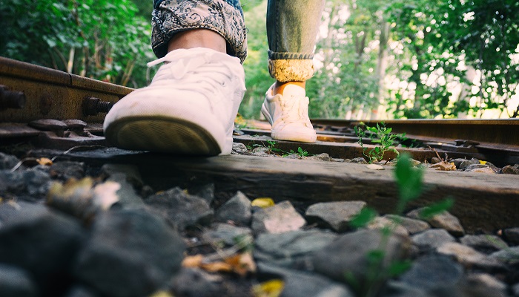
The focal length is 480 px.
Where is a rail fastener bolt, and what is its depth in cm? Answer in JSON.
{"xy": [95, 106], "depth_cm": 65.4}
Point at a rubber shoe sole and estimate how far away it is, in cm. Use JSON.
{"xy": [161, 136], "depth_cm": 45.6}
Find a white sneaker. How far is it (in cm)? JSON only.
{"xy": [182, 105], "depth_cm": 43.6}
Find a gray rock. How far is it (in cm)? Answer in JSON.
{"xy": [358, 255], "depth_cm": 32.9}
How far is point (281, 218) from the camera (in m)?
0.427
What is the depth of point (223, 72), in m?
0.529
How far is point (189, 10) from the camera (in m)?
0.582
